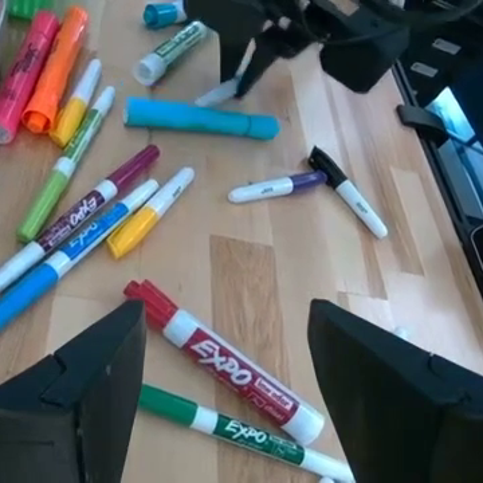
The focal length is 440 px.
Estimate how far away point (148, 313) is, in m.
0.223
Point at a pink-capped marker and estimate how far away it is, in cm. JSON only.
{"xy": [117, 181], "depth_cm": 25.9}
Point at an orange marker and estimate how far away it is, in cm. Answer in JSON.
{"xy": [40, 113], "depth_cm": 25.8}
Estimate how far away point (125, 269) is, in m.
0.243
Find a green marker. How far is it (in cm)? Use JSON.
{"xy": [70, 160], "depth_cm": 25.3}
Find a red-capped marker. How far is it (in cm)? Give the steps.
Position in the image: (236, 370)
Edges: (126, 286), (318, 434)
Size in pixels = sqrt((318 - 126)**2 + (434 - 286)**2) = 242 px
Real size ~ 12.2 cm
Distance = focal length * real size / size in pixels = 440 * 12.2 / 242 = 22.2 cm
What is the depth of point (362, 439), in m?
0.080
